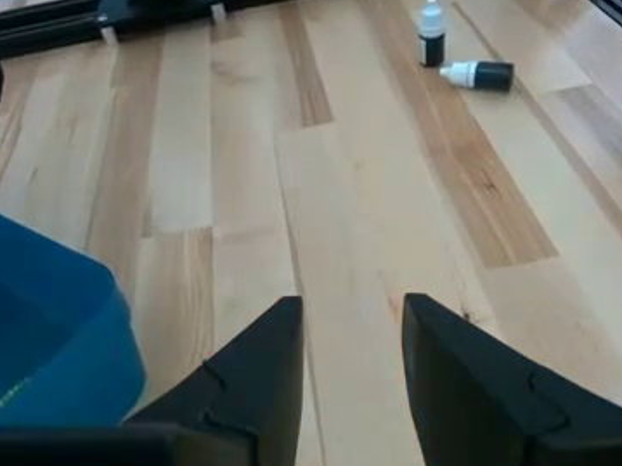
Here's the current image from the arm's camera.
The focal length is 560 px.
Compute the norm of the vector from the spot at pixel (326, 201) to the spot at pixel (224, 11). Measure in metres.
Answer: About 0.281 m
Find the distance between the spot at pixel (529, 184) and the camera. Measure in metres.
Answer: About 0.324 m
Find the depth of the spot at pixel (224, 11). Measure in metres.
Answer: About 0.524 m
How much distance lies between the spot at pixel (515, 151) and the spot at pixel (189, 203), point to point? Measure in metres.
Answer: About 0.205 m
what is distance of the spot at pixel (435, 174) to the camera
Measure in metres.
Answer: About 0.341 m
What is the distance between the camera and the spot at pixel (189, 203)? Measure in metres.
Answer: About 0.354 m
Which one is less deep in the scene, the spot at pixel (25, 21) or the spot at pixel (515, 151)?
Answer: The spot at pixel (515, 151)
